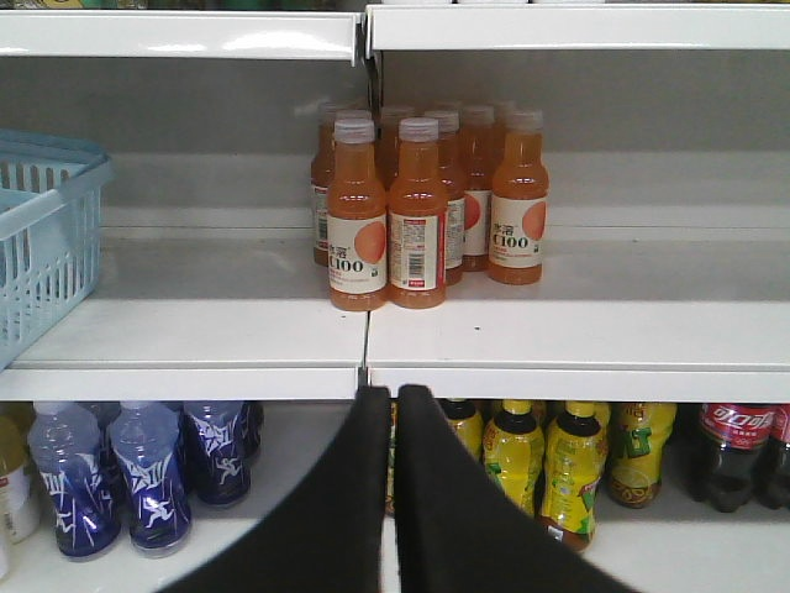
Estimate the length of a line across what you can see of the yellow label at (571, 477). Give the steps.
Real size ≈ 5.5 cm
Edges: (546, 474), (597, 481)
Apparent size = √((597 − 546)² + (481 − 474)²) = 51 px
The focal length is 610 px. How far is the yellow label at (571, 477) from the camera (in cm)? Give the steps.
Depth = focal length × real size / apparent size = 610 × 5.5 / 51 = 65.8 cm
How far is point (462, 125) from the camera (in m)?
0.707
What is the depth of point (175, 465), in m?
0.709
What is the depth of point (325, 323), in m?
0.634
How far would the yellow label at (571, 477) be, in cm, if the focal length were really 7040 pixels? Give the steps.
Depth = focal length × real size / apparent size = 7040 × 5.5 / 51 = 759.2 cm
